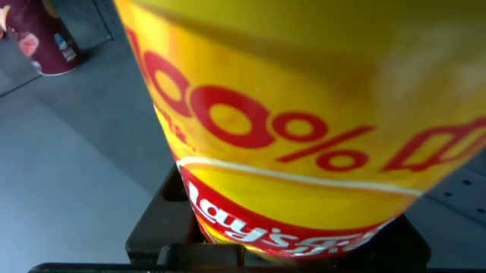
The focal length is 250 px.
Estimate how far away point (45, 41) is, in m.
0.328
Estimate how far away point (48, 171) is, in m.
0.262
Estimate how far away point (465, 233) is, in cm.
21.3
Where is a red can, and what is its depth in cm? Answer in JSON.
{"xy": [33, 23], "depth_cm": 31.0}
